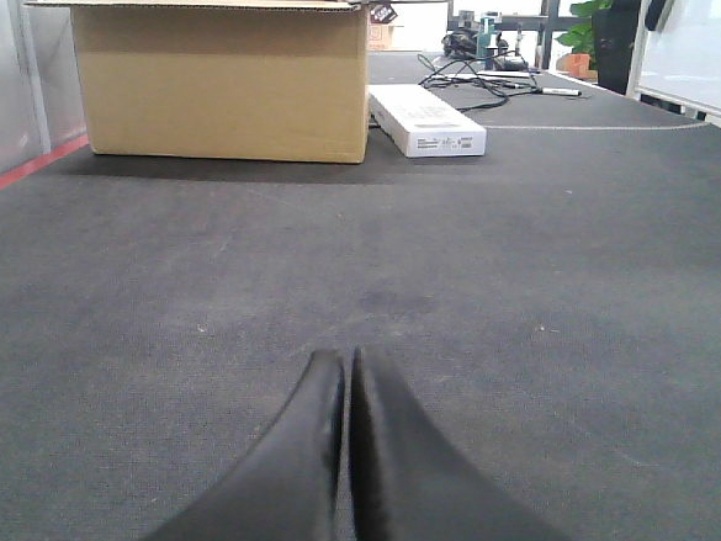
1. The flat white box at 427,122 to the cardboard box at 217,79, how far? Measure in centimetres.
37.6cm
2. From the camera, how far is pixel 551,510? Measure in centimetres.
33.6cm
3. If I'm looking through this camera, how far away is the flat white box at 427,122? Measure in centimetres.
108.8cm
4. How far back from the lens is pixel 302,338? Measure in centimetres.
49.1cm
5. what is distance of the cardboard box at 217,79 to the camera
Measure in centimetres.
94.0cm
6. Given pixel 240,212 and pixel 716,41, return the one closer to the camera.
pixel 240,212
